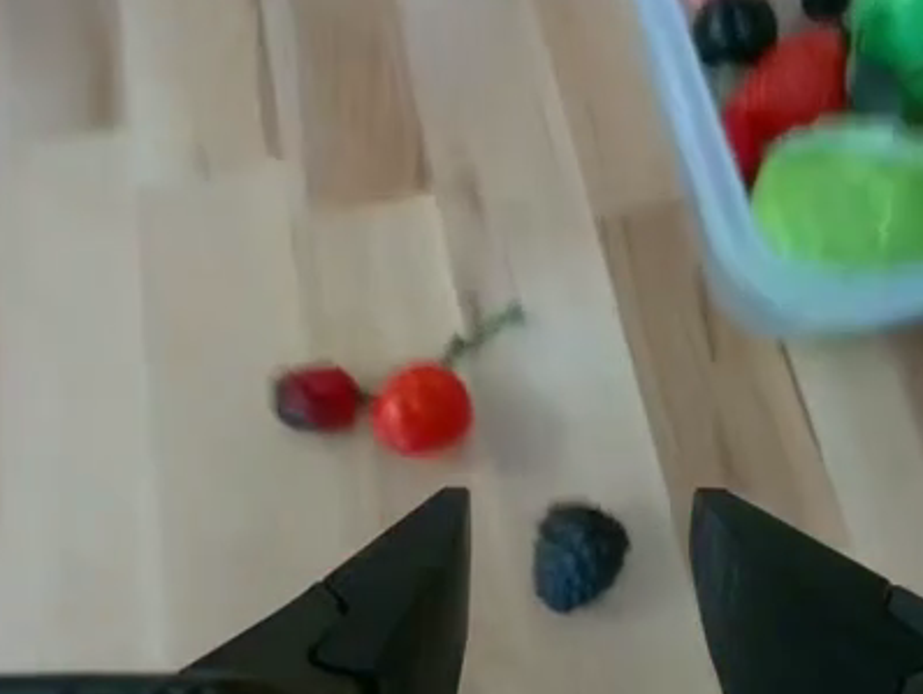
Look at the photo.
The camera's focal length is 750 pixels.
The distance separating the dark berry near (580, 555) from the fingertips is 0.068 metres.
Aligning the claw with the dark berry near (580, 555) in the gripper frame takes 0.002 metres right and 0.039 metres down.
